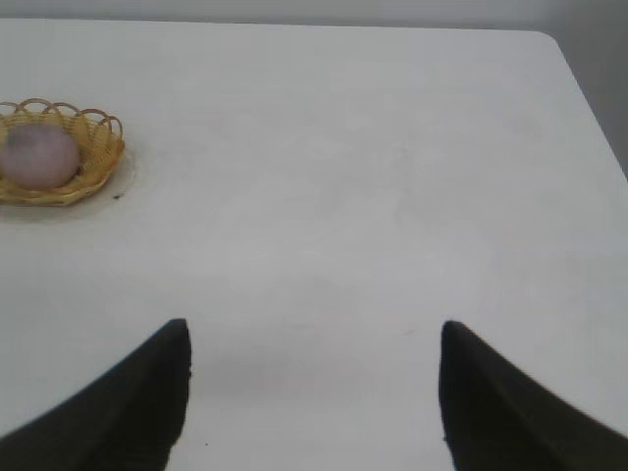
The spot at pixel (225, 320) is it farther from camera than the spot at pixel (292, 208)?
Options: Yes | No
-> No
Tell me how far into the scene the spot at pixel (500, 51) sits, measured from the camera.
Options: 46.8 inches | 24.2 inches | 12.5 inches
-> 24.2 inches
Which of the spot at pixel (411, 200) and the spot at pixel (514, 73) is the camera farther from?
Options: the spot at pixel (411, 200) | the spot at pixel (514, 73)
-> the spot at pixel (514, 73)
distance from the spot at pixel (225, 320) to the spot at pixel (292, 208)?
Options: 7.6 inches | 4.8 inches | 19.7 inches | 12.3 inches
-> 4.8 inches
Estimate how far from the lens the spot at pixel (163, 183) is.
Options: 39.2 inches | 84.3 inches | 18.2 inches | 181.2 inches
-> 18.2 inches
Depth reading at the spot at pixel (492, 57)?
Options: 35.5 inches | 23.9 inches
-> 23.9 inches
